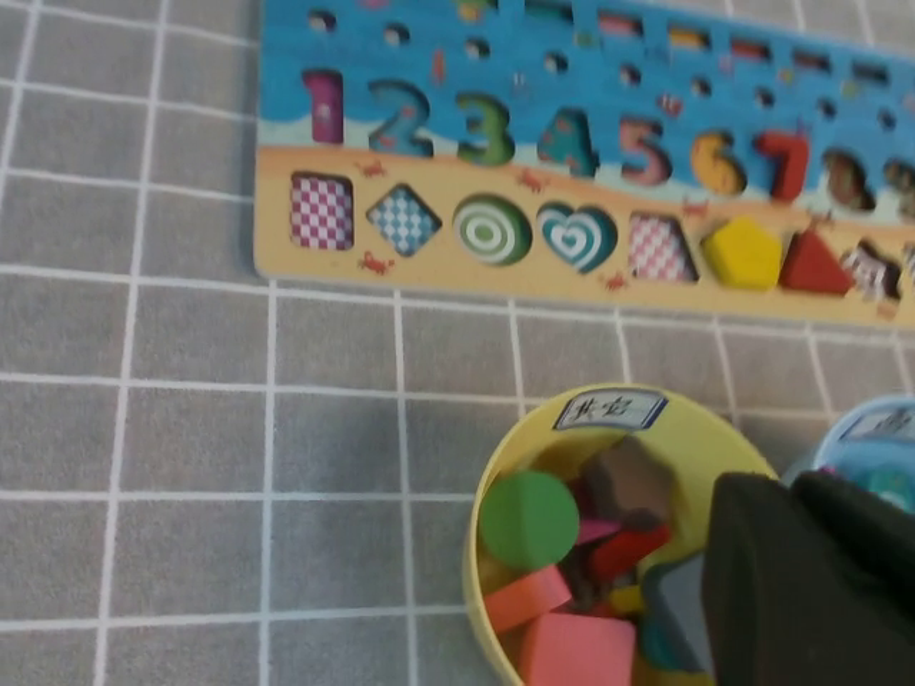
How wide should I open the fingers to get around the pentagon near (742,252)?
roughly 3.5 cm
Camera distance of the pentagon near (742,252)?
roughly 37.8 cm
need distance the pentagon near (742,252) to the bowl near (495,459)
roughly 17.7 cm
